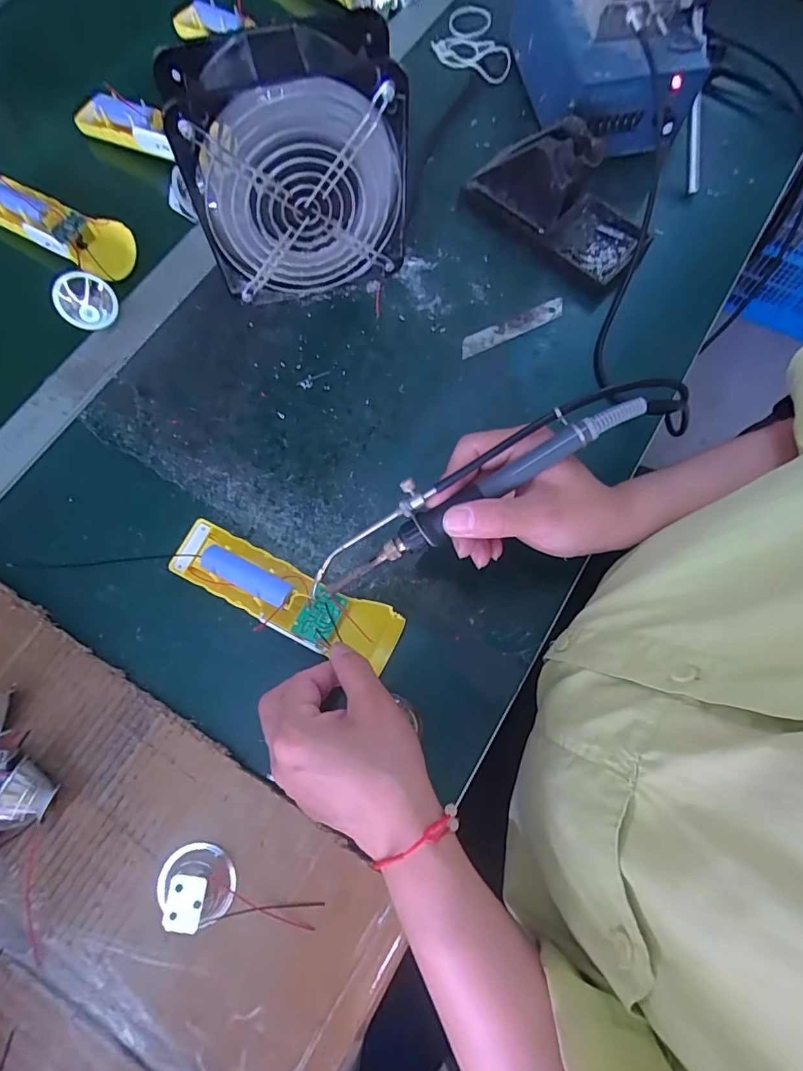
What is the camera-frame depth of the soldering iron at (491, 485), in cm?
27.1
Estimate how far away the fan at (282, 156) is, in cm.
35.1
